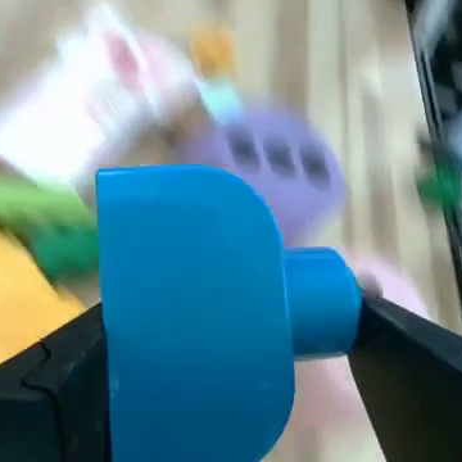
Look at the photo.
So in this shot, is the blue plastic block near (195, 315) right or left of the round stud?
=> left
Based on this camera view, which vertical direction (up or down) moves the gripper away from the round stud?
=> down
